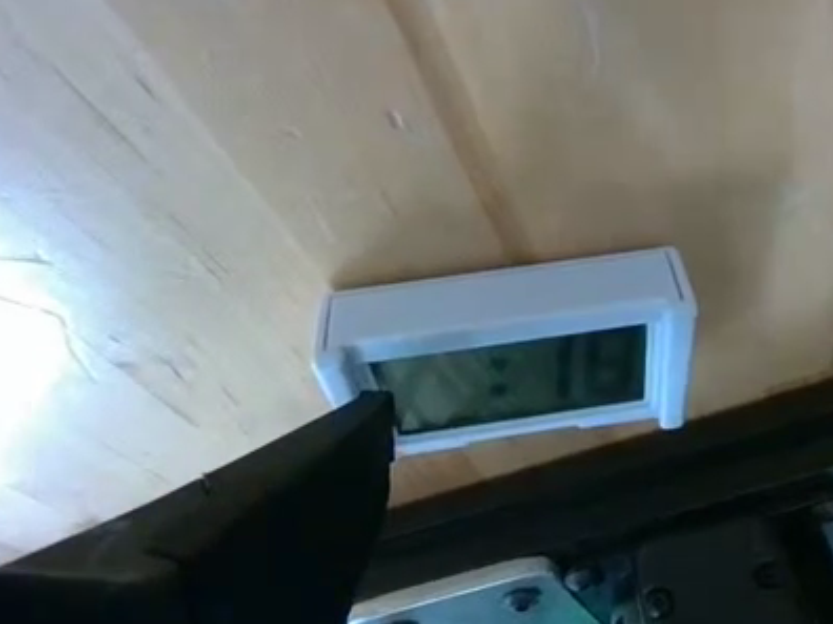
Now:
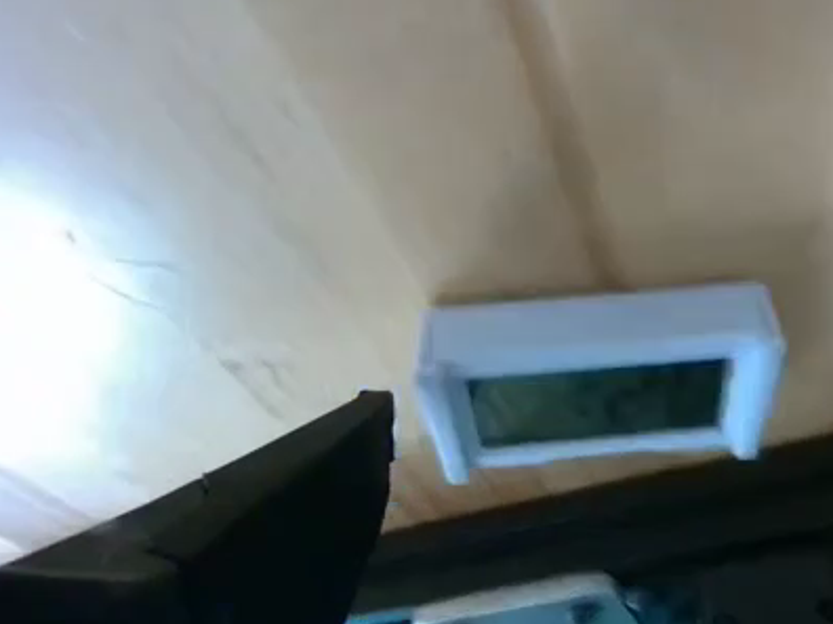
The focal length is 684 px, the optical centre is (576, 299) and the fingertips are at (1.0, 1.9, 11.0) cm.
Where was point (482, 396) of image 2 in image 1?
[389, 379]
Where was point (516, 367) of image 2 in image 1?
[425, 347]
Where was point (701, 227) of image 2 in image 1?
[605, 192]
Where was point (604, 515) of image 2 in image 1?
[537, 498]
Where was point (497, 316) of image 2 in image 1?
[401, 296]
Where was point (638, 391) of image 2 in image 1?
[553, 365]
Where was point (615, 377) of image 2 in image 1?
[526, 351]
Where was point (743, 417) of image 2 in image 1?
[665, 385]
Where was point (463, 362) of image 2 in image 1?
[368, 346]
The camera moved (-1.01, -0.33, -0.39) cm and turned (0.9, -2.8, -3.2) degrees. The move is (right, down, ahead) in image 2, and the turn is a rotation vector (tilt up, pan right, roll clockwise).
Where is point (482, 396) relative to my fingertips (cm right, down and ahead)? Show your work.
Same point in image 1: (389, 379)
Lens distortion: small
Without the rotation = (389, 379) rotated by (-0.9, 2.8, 3.2) degrees = (420, 379)
Shift in x = 420 - 482 = -62 px
Pixels from centre = 420 - 576 = -156 px
Depth = (focal length * move right - pixels from centre * move ahead) / shift = (684 * (-1.01) - (-156) * (-0.39)) / (-62) = (-690.84 - 60.84) / (-62) = -751.68 / (-62) = 12.1 cm
Right of the camera = (x - centre x) * depth / focal length = (482 - 576) * 12.1 / 684 = -1.7 cm
Down from the camera = (y - centre y) * depth / focal length = (396 - 299) * 12.1 / 684 = 1.7 cm
Offset = (right, down, depth) - fingertips = (-1.7, 1.7, 12.1) - (1.0, 1.9, 11.0) = (-2.7, -0.2, 1.1) cm
Between the fingers? maybe
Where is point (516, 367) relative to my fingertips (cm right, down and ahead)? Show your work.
Same point in image 1: (425, 347)
Lens distortion: small
Without the rotation = (425, 347) rotated by (-0.9, 2.8, 3.2) degrees = (457, 350)
Shift in x = 457 - 516 = -59 px
Pixels from centre = 457 - 576 = -119 px
Depth = (focal length * move right - pixels from centre * move ahead) / shift = (684 * (-1.01) - (-119) * (-0.39)) / (-59) = (-690.84 - 46.41) / (-59) = -737.25 / (-59) = 12.5 cm
Right of the camera = (x - centre x) * depth / focal length = (516 - 576) * 12.5 / 684 = -1.1 cm
Down from the camera = (y - centre y) * depth / focal length = (367 - 299) * 12.5 / 684 = 1.2 cm
Offset = (right, down, depth) - fingertips = (-1.1, 1.2, 12.5) - (1.0, 1.9, 11.0) = (-2.1, -0.7, 1.5) cm
Between the fingers? no
